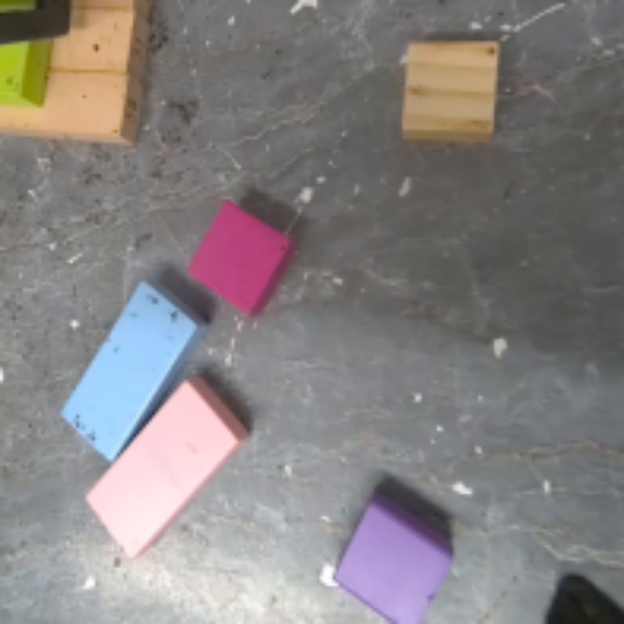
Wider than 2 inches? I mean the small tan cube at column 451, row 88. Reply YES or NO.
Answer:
NO.
